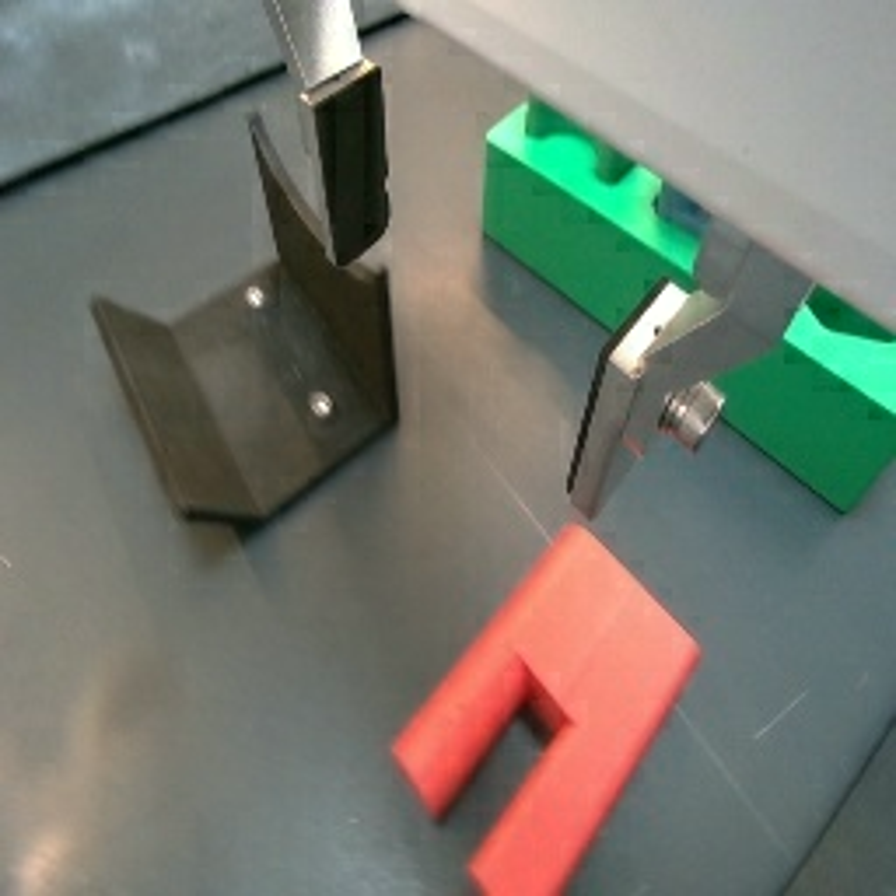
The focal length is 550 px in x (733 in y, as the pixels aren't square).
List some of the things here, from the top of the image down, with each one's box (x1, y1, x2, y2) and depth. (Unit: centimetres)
1. green block: [483, 105, 896, 511], 23.7 cm
2. black plastic holder: [91, 116, 399, 522], 27.9 cm
3. red U-shaped block: [392, 525, 700, 896], 20.2 cm

